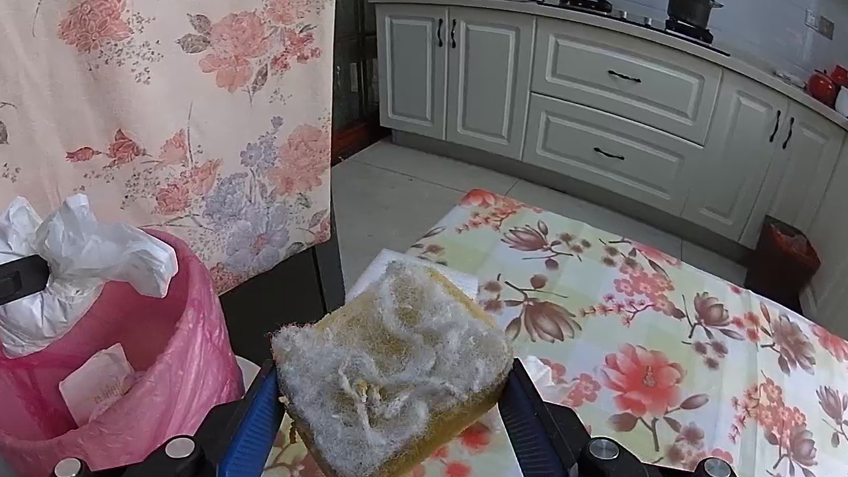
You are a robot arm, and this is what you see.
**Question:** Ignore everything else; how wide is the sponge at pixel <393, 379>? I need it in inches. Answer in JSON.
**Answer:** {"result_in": 2.4}

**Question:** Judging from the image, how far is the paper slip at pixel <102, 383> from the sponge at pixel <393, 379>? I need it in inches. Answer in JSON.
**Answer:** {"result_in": 14.9}

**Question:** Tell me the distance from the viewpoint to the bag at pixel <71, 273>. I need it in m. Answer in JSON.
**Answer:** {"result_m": 0.146}

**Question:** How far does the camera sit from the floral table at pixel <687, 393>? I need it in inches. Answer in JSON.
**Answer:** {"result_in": 10.2}

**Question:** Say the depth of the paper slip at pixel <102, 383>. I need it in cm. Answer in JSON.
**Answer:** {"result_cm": 32.5}

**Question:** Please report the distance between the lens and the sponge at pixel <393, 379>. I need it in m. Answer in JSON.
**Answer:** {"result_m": 0.101}

